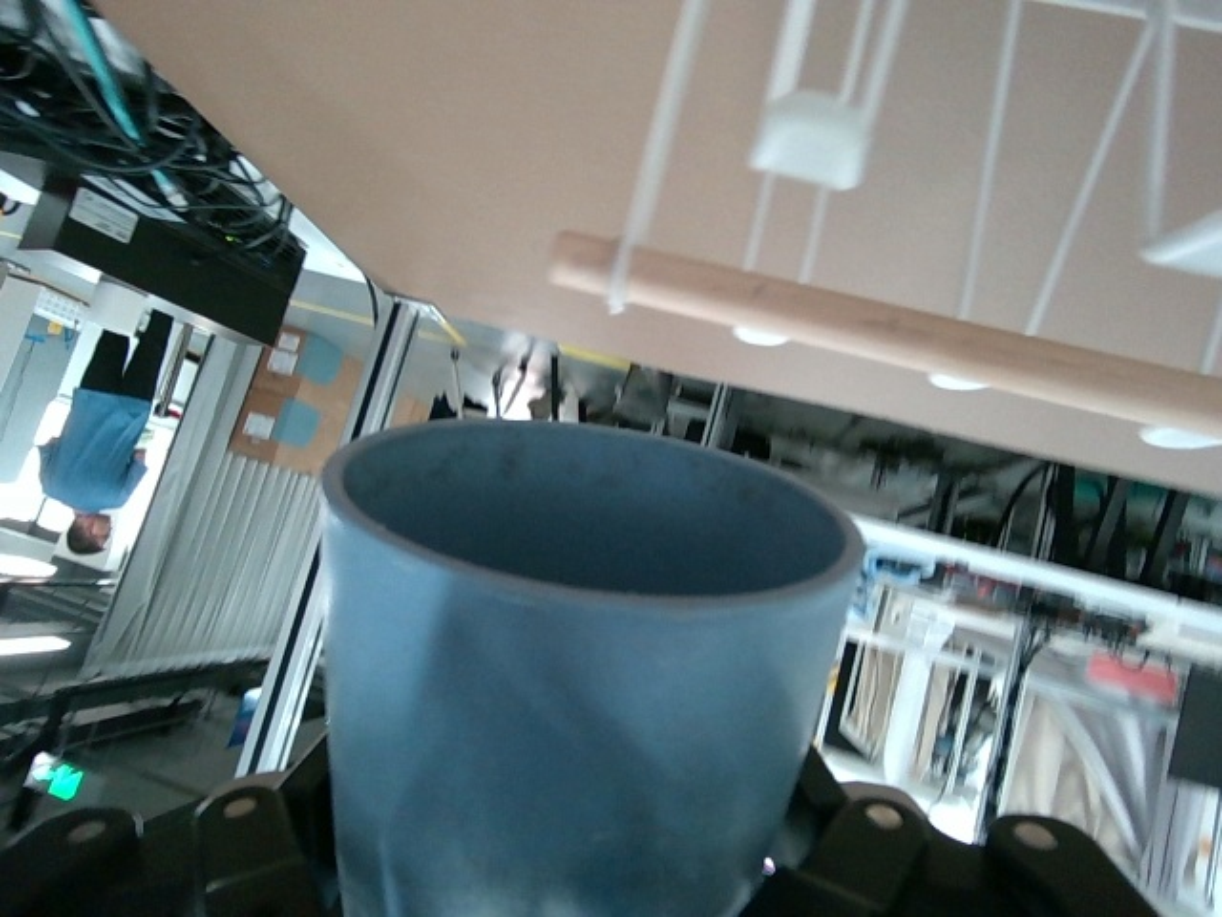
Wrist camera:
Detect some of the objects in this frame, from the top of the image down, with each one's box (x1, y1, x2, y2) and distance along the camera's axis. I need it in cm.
- black box: [19, 178, 306, 344]; 77.8 cm
- wooden rod: [550, 231, 1222, 437]; 16.8 cm

